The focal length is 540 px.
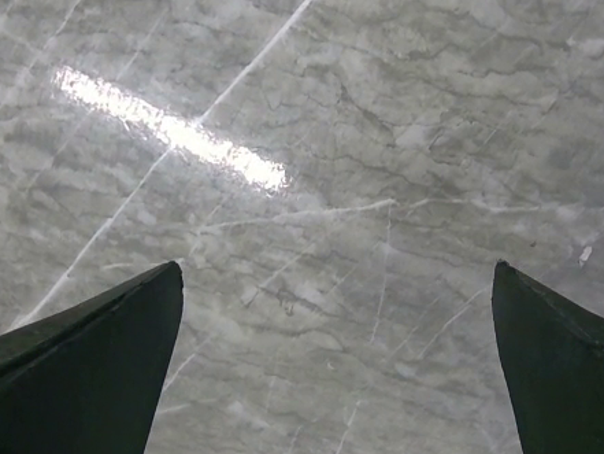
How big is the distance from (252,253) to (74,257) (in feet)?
0.31

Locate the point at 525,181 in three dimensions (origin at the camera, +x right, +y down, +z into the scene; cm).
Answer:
(9.2, -1.9, 21.3)

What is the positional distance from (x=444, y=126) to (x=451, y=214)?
0.123 ft

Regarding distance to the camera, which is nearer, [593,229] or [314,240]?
[593,229]

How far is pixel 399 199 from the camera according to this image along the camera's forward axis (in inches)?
9.05

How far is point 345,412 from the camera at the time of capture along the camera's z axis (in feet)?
0.87

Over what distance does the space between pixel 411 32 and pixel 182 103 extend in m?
0.10

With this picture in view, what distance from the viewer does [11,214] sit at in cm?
28.6

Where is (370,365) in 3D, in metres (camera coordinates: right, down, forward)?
(0.033, 0.066, 0.256)

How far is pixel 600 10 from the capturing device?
0.19 meters

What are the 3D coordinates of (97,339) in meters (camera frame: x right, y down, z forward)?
(-0.038, 0.021, 0.106)

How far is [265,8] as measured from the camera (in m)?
0.22

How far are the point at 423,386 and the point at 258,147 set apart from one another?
13.4 centimetres

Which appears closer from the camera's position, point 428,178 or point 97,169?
point 428,178

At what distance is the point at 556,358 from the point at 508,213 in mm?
130

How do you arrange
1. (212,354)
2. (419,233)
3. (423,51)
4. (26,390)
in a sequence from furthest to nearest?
(212,354) > (419,233) > (423,51) > (26,390)

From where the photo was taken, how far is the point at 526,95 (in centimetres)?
20.4

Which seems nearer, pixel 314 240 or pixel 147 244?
pixel 314 240

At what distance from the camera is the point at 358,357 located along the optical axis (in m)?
0.26

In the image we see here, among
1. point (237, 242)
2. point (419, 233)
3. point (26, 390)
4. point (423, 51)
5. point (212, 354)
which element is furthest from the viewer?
point (212, 354)

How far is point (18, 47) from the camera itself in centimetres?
25.9

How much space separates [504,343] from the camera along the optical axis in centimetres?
13.5

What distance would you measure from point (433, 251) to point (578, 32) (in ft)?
0.34
